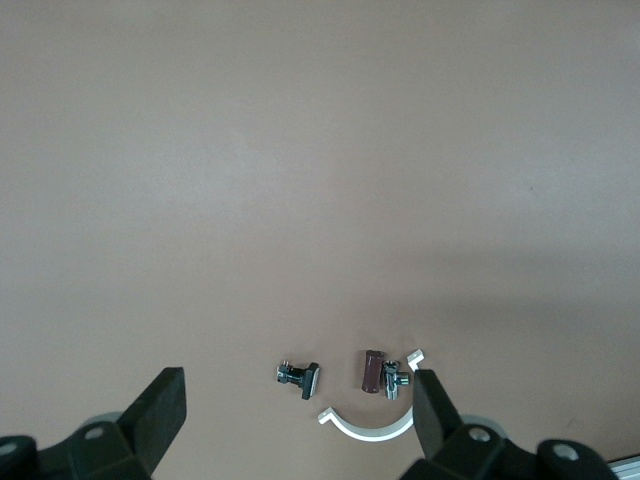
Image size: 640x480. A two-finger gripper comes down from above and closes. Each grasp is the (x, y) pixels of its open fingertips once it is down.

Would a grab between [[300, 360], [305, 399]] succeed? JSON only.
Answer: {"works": true}

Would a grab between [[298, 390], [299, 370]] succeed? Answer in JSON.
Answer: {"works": false, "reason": "finger_hits_object"}

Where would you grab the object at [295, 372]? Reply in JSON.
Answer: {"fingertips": [[298, 402], [299, 358]]}

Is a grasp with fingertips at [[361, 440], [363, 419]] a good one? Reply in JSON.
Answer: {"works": true}

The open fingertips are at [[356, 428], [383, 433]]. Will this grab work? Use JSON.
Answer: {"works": false, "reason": "too_narrow"}

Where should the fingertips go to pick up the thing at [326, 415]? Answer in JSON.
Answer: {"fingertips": [[369, 444], [370, 418]]}

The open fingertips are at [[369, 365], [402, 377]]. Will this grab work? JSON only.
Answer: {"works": false, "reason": "too_narrow"}

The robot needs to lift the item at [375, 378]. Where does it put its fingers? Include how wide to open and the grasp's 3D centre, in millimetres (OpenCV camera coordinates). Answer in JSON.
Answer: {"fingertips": [[357, 381], [410, 374]], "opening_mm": 86, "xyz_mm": [98, 215, 623]}

